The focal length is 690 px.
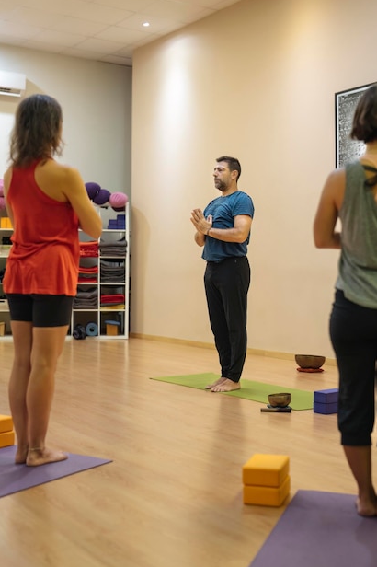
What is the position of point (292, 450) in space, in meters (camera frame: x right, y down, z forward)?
(0.43, 0.68, 2.81)

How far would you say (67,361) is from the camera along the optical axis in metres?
5.64

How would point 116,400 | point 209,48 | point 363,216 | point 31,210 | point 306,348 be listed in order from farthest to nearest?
point 209,48, point 306,348, point 116,400, point 31,210, point 363,216

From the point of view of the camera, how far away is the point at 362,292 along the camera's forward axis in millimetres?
1868

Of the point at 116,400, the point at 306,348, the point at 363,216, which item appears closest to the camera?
the point at 363,216

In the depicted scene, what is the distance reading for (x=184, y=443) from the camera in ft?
9.61

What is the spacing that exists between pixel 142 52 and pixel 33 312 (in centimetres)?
620

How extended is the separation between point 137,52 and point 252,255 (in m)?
3.16

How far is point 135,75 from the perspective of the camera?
809cm

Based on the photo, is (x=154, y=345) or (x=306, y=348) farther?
(x=154, y=345)

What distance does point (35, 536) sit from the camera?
6.13 ft

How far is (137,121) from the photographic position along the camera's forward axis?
8064 millimetres

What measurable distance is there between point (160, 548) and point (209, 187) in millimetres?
5477

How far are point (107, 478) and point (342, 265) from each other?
44.5 inches

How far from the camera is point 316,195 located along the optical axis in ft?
19.0

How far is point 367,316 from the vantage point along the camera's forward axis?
1863 mm

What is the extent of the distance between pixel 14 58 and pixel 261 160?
3396 millimetres

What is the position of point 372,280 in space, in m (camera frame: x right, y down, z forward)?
(0.50, -0.01, 1.87)

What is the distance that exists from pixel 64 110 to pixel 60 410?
5.27m

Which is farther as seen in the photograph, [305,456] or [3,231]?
[3,231]

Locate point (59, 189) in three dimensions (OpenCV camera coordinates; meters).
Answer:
(-0.45, -0.33, 2.39)

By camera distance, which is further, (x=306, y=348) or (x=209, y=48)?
(x=209, y=48)

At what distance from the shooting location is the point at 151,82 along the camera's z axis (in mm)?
7845
